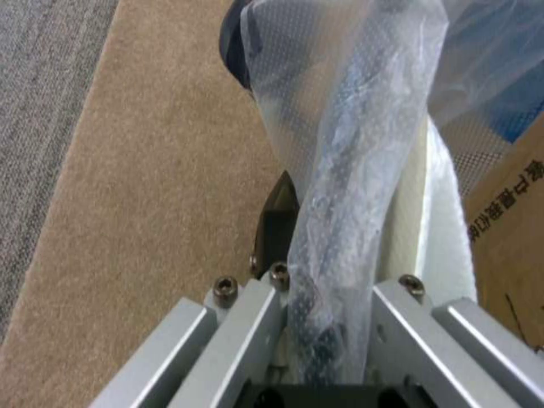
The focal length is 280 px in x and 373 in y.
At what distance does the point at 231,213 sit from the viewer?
14.96 inches

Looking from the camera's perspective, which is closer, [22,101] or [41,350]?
[41,350]

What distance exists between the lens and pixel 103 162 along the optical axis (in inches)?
14.88

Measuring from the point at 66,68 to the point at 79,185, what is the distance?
0.532ft

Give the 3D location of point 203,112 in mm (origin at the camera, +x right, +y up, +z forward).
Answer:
(-103, 108, 422)

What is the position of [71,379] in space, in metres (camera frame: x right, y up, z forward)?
(-0.221, -0.143, 0.300)

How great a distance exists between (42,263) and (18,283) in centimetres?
3.1

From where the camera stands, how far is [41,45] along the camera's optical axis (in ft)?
1.40

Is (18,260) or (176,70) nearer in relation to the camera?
(18,260)

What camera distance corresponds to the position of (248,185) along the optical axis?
395 millimetres

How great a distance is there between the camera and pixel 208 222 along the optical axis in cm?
37.2

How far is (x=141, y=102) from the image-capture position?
414mm

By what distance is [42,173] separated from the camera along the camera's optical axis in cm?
36.9

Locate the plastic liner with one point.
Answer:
(340, 187)

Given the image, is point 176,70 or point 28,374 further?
point 176,70

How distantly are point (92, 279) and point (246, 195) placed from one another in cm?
20.7

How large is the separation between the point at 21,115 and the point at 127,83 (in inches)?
5.72

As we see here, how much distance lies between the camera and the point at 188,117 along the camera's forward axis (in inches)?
16.37
